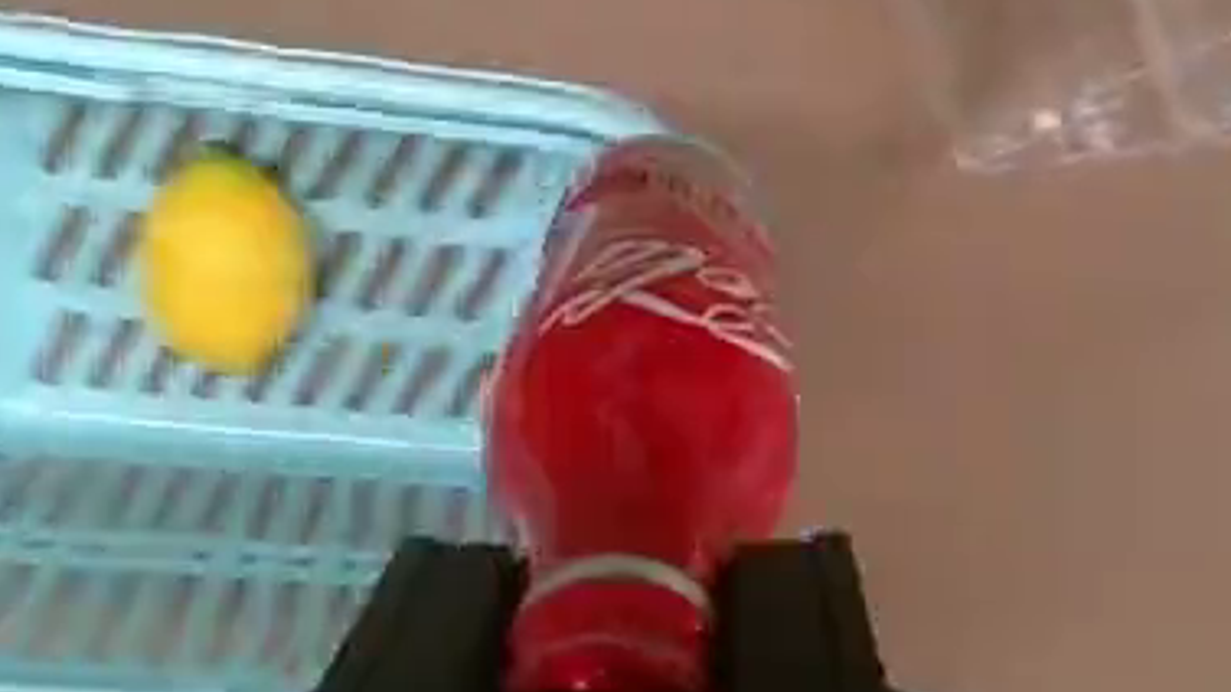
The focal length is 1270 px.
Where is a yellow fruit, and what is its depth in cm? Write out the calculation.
Pixel: (226, 243)
Opposite edges: (226, 155), (226, 370)
Span in pixels = 370 - 155 = 215 px
Physical span ~ 8.5 cm
Depth = focal length * physical span / span in pixels = 1270 * 8.5 / 215 = 50.2 cm
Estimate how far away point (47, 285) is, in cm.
52.9
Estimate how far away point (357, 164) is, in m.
0.536
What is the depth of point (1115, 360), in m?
0.608
